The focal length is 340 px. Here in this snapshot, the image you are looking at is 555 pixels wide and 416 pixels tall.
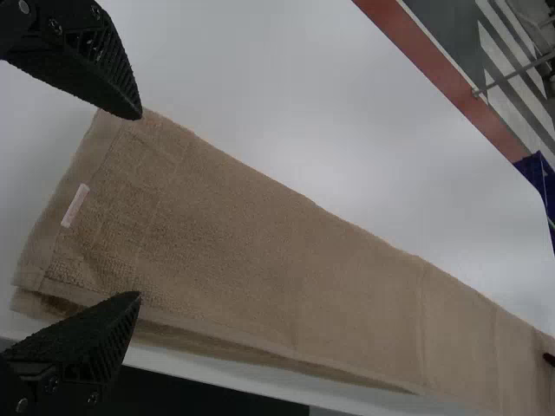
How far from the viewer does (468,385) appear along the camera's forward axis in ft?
1.483

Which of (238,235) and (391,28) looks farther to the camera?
(391,28)

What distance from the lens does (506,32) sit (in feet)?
15.797

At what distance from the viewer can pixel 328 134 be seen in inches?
17.01

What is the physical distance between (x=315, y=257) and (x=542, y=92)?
21.257ft

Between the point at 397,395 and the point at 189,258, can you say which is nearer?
the point at 189,258

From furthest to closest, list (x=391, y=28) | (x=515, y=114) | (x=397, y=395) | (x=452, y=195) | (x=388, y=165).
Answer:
1. (x=515, y=114)
2. (x=391, y=28)
3. (x=452, y=195)
4. (x=388, y=165)
5. (x=397, y=395)

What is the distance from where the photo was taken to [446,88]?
297.4 centimetres

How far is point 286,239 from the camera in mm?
323

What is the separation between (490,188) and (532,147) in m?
4.374

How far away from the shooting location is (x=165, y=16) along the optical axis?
33.1cm

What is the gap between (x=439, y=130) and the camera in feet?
2.065

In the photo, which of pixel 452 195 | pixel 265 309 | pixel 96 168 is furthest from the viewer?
pixel 452 195

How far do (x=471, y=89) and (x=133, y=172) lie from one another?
12.747 feet

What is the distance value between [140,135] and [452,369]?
1.513ft

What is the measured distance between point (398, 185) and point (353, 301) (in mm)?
211

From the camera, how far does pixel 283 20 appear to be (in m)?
0.442

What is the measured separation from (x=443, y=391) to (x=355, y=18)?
56.2 centimetres

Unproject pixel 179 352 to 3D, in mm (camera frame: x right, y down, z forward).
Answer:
(-73, 111, 254)

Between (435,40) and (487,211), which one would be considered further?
(435,40)

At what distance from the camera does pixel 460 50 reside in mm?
3494

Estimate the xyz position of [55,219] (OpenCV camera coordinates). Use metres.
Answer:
(-0.134, 0.009, 0.205)

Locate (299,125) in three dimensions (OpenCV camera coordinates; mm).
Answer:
(27, -94, 404)
